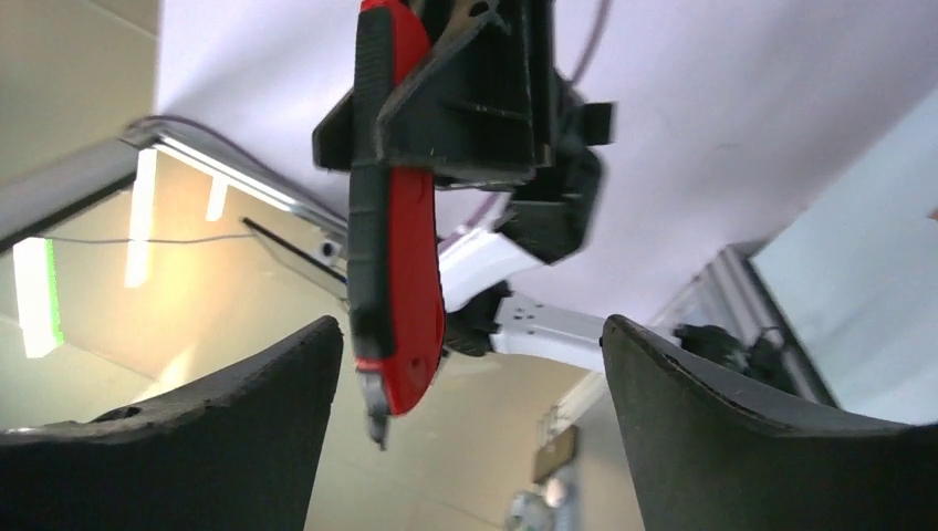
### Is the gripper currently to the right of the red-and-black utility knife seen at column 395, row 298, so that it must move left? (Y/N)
Y

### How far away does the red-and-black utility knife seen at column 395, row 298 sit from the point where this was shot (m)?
about 0.145 m

